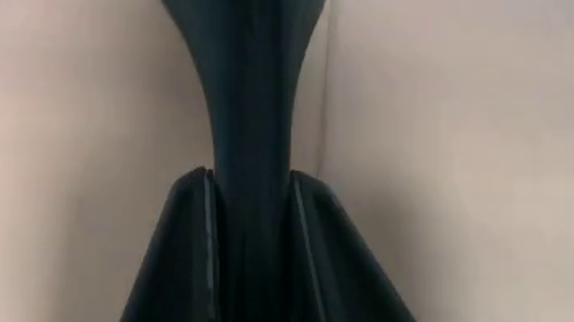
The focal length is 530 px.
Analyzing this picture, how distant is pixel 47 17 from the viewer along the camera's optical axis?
0.19 metres

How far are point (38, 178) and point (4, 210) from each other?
0.01 m

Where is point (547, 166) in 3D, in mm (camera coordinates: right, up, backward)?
(79, -2, -177)

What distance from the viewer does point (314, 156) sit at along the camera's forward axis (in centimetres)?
17.6

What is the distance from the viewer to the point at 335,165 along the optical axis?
175 millimetres

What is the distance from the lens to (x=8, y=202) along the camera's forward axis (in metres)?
0.16

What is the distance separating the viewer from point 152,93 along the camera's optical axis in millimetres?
180

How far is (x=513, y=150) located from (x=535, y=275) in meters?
0.04

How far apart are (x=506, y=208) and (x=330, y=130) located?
5.8 centimetres

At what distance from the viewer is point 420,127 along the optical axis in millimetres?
182

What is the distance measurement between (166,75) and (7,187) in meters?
0.07

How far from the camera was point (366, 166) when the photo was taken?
0.17m

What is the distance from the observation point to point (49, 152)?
0.17 metres

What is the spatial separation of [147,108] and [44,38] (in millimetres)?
48

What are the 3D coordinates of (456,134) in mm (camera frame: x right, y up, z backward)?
(53, 8, -182)

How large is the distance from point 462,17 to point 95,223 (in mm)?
146

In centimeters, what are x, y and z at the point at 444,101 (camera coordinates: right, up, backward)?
(5.1, 1.9, -18.7)

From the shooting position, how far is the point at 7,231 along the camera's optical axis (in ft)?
0.51
